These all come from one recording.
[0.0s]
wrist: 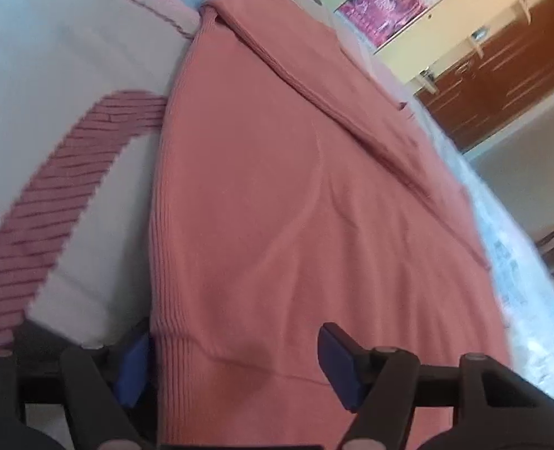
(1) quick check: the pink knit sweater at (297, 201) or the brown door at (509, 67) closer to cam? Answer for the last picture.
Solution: Of the pink knit sweater at (297, 201) and the brown door at (509, 67), the lower depth value goes to the pink knit sweater.
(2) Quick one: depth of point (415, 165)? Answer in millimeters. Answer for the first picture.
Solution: As far as I can tell, point (415, 165) is 492 mm from the camera.
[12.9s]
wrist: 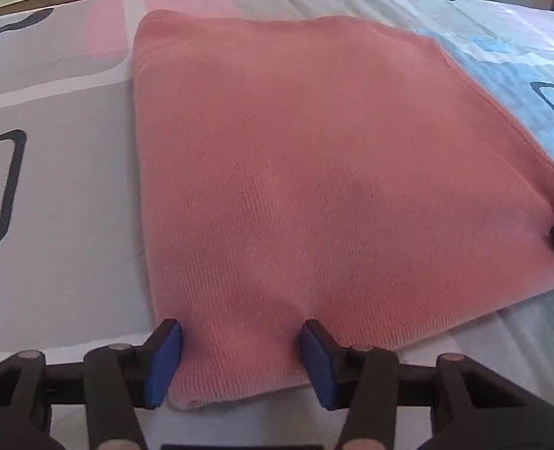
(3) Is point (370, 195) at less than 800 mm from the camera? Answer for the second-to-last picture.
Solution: yes
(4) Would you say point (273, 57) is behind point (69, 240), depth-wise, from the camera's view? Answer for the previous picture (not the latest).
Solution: yes
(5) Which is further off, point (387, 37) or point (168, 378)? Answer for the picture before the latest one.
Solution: Looking at point (387, 37) and point (168, 378), the one further back is point (387, 37).
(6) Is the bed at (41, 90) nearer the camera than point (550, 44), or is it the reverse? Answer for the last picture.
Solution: Looking at the bed at (41, 90) and point (550, 44), what sits nearer the lens is the bed at (41, 90).
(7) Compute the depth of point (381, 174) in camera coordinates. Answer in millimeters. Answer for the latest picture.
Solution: The distance from the camera to point (381, 174) is 197 mm.
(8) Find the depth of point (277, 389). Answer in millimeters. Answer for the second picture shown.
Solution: From the lens, point (277, 389) is about 145 mm away.
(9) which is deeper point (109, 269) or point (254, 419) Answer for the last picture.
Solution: Of point (109, 269) and point (254, 419), the more remote from the camera is point (109, 269).
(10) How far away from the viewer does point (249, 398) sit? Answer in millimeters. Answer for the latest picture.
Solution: From where the picture was taken, point (249, 398) is about 147 mm away.
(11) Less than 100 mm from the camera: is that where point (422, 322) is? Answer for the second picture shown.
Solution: no
